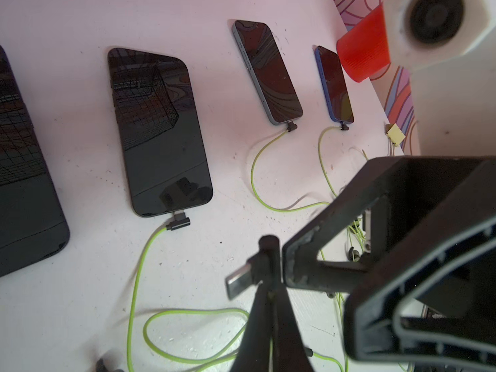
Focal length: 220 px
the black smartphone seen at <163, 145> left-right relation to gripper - Left
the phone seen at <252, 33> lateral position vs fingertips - 2.3 cm left
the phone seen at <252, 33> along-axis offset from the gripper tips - 31.3 cm
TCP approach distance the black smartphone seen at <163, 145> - 13.5 cm
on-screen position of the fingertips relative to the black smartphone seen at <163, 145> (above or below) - Below
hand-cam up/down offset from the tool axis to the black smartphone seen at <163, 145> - 1.3 cm up
